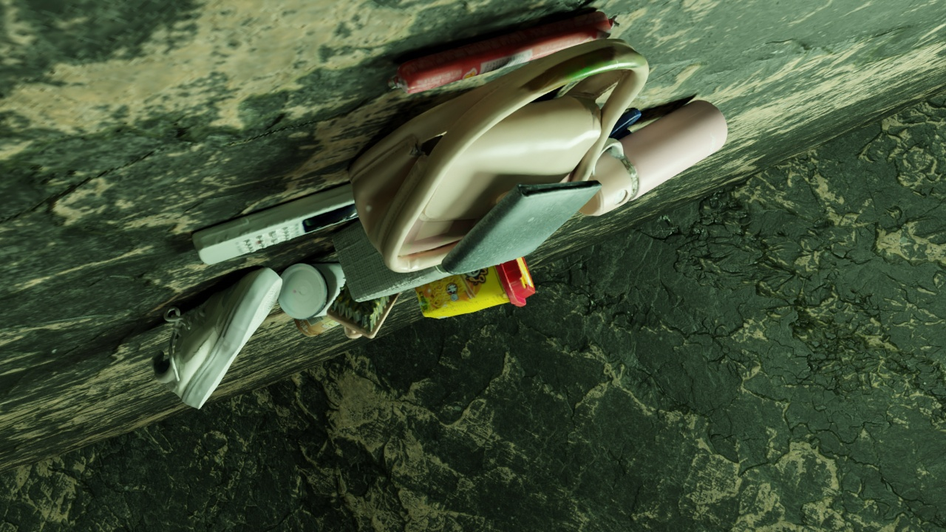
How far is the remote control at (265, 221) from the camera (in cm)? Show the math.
Opposite edges: (197, 250), (353, 200)
Real span parallel to the image plane ≈ 13.8 cm
Span in the image = √((353 − 197)² + (250 − 200)²) = 164 px
Focal length ≈ 680 px
Depth = focal length × real span / span in the image = 680 × 13.8 / 164 = 57.2 cm
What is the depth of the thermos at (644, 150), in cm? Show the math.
Opposite edges: (579, 211), (727, 124)
Real span parallel to the image plane ≈ 18.7 cm
Span in the image = √((727 − 579)² + (211 − 124)²) = 172 px
Depth = focal length × real span / span in the image = 680 × 18.7 / 172 = 73.9 cm
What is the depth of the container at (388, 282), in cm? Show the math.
Opposite edges: (356, 301), (447, 273)
Real span parallel to the image plane ≈ 10.1 cm
Span in the image = √((447 − 356)² + (301 − 273)²) = 95 px
Depth = focal length × real span / span in the image = 680 × 10.1 / 95 = 72.3 cm
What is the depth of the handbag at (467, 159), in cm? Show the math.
Opposite edges: (362, 227), (648, 66)
Real span parallel to the image plane ≈ 23.9 cm
Span in the image = √((648 − 362)² + (227 − 66)²) = 328 px
Depth = focal length × real span / span in the image = 680 × 23.9 / 328 = 49.5 cm
